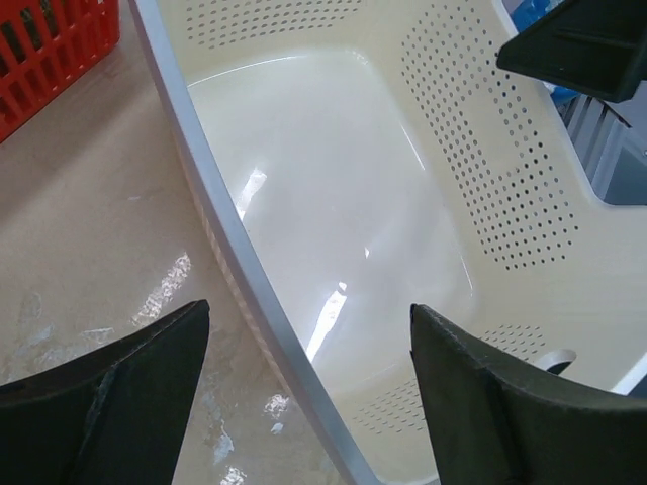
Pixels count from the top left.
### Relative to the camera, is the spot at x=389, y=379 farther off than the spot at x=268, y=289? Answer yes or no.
Yes.

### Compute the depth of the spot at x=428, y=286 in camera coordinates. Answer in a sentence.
Looking through the camera, the spot at x=428, y=286 is about 41.9 cm away.

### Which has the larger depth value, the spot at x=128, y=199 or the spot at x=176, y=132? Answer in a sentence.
Out of the spot at x=128, y=199 and the spot at x=176, y=132, the one further from the camera is the spot at x=128, y=199.

